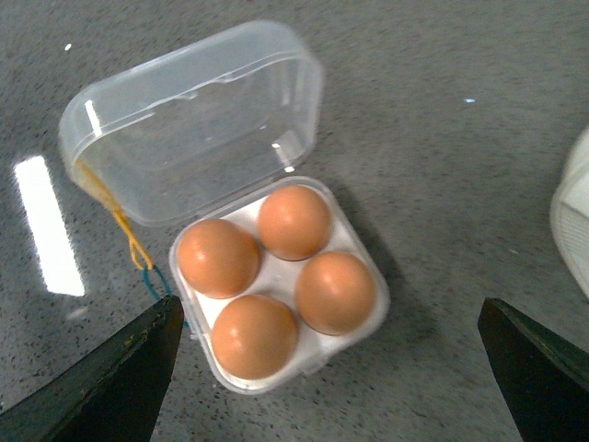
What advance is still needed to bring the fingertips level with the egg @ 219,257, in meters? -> Around 0.072 m
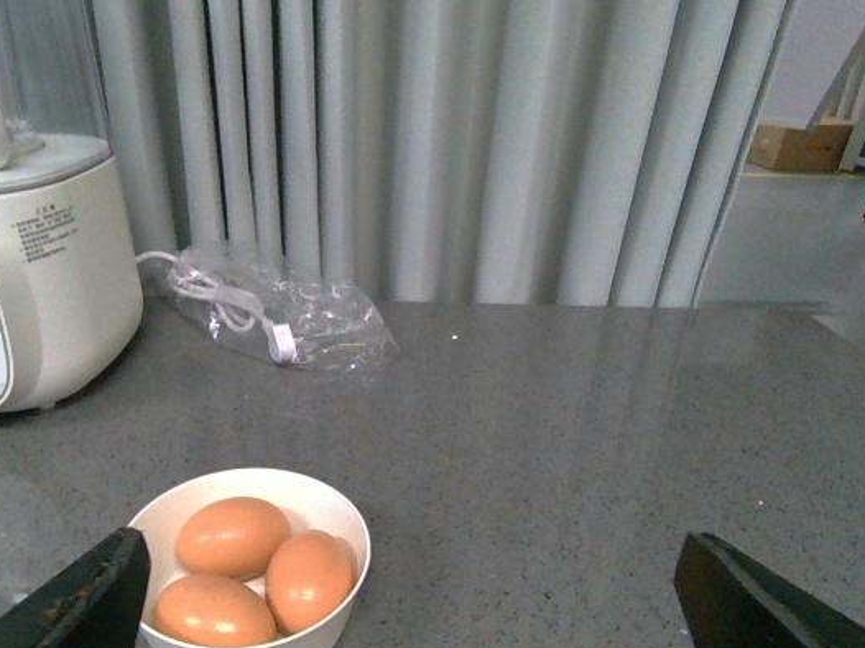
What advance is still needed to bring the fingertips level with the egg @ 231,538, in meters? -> Around 0.169 m
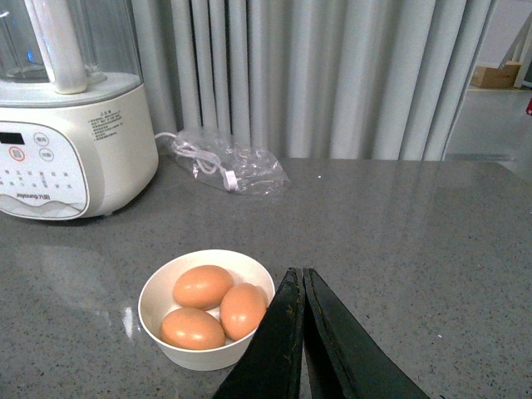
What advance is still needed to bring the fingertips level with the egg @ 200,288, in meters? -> Around 0.151 m
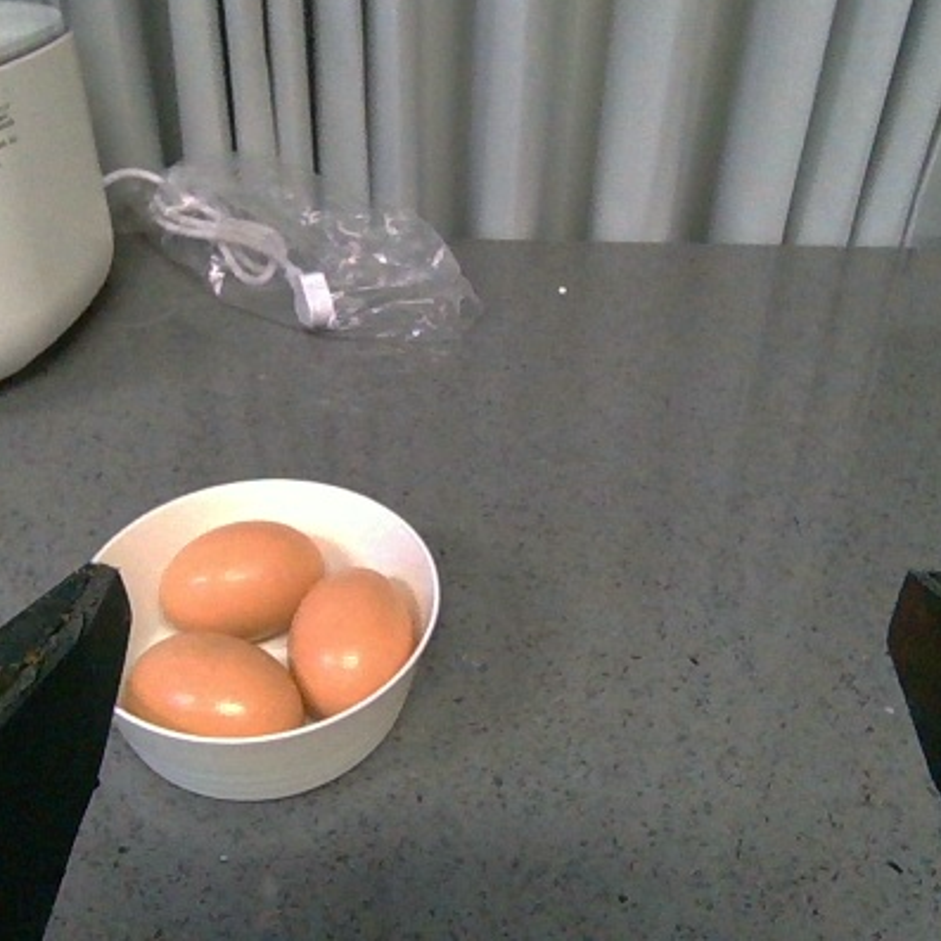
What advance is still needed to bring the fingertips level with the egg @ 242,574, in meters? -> Around 0.172 m
